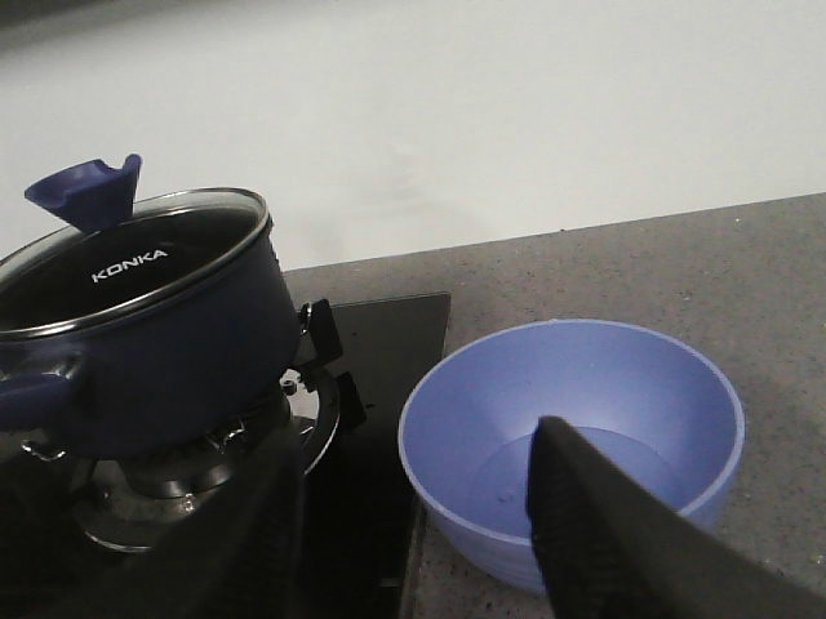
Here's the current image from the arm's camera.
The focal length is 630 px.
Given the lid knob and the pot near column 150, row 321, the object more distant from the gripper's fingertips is the lid knob.
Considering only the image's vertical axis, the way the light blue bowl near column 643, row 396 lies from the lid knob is down.
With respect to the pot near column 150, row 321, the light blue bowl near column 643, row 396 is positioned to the right in the frame.
